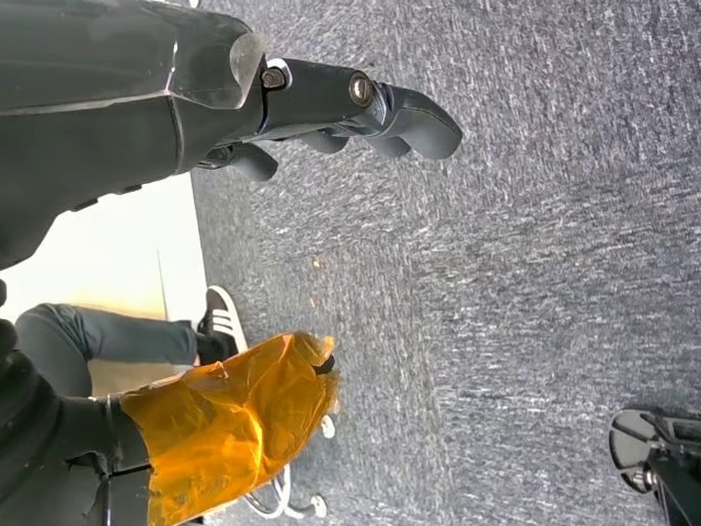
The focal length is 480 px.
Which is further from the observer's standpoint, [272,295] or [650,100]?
[272,295]

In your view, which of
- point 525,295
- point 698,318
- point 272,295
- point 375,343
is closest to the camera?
point 698,318

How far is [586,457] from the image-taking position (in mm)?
548

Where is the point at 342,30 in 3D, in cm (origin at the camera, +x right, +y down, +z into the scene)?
(-1.4, -37.9, 77.3)

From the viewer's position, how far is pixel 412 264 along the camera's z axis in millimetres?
713

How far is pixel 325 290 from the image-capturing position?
0.868m

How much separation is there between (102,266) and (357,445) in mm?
748

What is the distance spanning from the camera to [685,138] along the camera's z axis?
17.81 inches

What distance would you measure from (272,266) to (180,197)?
45.7 centimetres

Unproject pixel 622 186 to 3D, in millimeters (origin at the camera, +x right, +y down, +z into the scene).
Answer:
(277, -78, 495)

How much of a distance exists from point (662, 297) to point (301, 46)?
27.10 inches

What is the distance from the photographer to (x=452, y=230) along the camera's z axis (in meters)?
0.655

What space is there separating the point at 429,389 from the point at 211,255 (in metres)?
0.702

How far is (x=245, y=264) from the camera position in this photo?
107.1cm

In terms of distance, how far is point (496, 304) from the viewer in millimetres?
614

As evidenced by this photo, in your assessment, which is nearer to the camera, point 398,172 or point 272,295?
point 398,172

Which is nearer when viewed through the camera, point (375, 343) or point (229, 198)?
point (375, 343)

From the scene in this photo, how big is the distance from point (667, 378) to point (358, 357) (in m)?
0.456

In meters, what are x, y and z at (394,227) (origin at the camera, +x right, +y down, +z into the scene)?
(0.067, -0.054, 0.731)

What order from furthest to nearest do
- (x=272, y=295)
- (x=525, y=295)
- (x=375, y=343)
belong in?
(x=272, y=295) > (x=375, y=343) > (x=525, y=295)

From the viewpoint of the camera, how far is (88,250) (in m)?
1.105

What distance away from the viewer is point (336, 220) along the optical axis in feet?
2.725

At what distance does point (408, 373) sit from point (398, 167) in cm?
31.5
